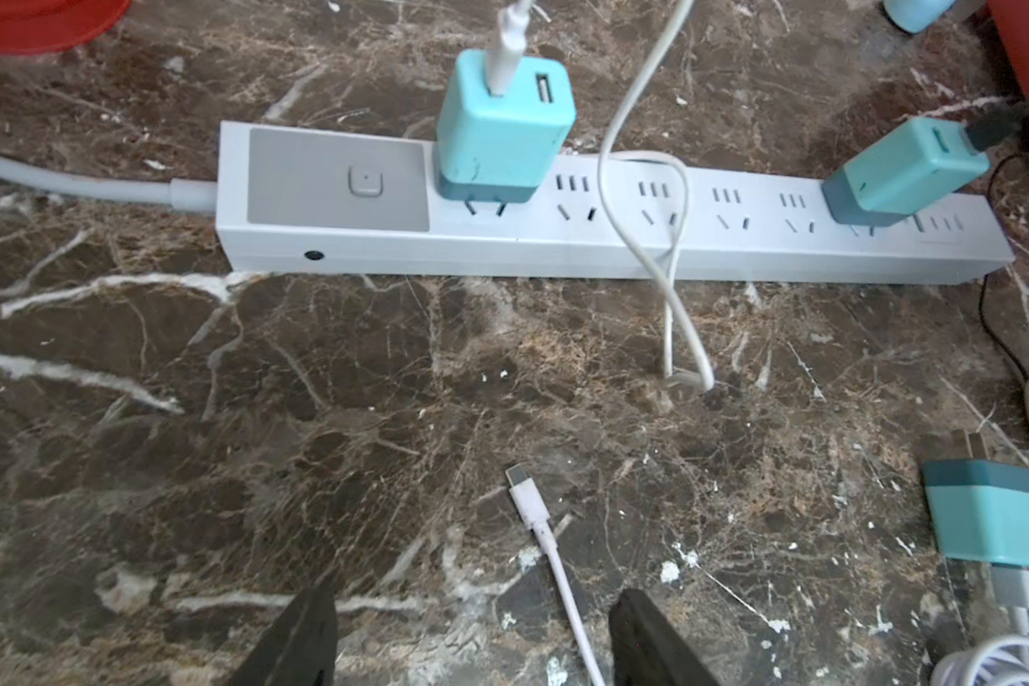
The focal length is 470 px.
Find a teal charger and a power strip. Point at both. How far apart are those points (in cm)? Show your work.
Teal charger: at (923, 160), depth: about 20.6 cm
Power strip: at (331, 203), depth: about 17.4 cm
Offset across the image: about 25.2 cm
Depth offset = 20.6 - 17.4 = 3.2 cm
Distance = sqrt(offset across the image^2 + depth offset^2) = sqrt(25.2^2 + 3.2^2) = 25.4 cm
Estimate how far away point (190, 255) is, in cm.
18.6
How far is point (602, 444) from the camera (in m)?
0.208
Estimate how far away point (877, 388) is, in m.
0.261
